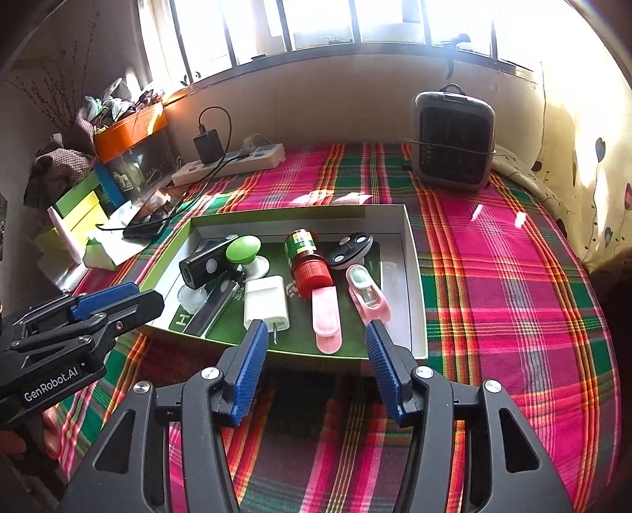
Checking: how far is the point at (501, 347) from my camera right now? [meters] 0.137 m
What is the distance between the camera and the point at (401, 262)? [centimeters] 21.0 cm
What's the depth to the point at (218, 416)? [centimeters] 6.2 cm
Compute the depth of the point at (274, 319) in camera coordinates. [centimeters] 17.0 cm
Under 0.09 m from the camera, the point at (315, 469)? no
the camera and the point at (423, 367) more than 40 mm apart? yes
